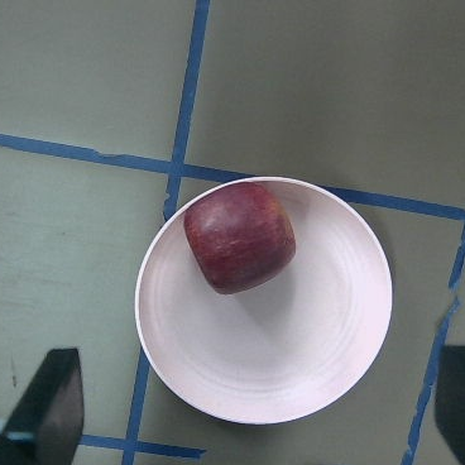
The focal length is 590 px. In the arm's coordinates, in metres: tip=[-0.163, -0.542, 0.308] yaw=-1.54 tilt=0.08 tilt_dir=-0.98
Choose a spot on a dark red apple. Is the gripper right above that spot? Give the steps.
Dark red apple: at (239, 234)
Where the gripper would land: (216, 220)
Offset right in the image ≈ 0.015 m
Offset up in the image ≈ -0.008 m
Image right, in the arm's axes = (cos(yaw), sin(yaw)) = (cos(-1.54), sin(-1.54)) = (0.031, -1.000)
Image up, in the arm's axes = (-sin(yaw), cos(yaw)) = (1.000, 0.031)
Move = offset right * image right + offset up * image up = 0.015 * (0.031, -1.000) + (-0.008) * (1.000, 0.031) = (-0.008, -0.015) m
Goal = tip + move = (-0.163, -0.542) + (-0.008, -0.015) = (-0.171, -0.557) m
Length of the move = sqrt((-0.008)^2 + (-0.015)^2) = 0.017 m
Lined up (within 0.02 m)? 0.017 < 0.02, so yes
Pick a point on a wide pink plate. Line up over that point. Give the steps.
Wide pink plate: at (264, 354)
Where the gripper would land: (216, 220)
Offset right in the image ≈ 0.040 m
Offset up in the image ≈ -0.123 m
Image right, in the arm's axes = (cos(yaw), sin(yaw)) = (cos(-1.54), sin(-1.54)) = (0.031, -1.000)
Image up, in the arm's axes = (-sin(yaw), cos(yaw)) = (1.000, 0.031)
Move = offset right * image right + offset up * image up = 0.040 * (0.031, -1.000) + (-0.123) * (1.000, 0.031) = (-0.122, -0.044) m
Goal = tip + move = (-0.163, -0.542) + (-0.122, -0.044) = (-0.285, -0.586) m
Length of the move = sqrt((-0.122)^2 + (-0.044)^2) = 0.130 m
Lined up before the move (within 0.02 m)? 0.130 >= 0.02, so no
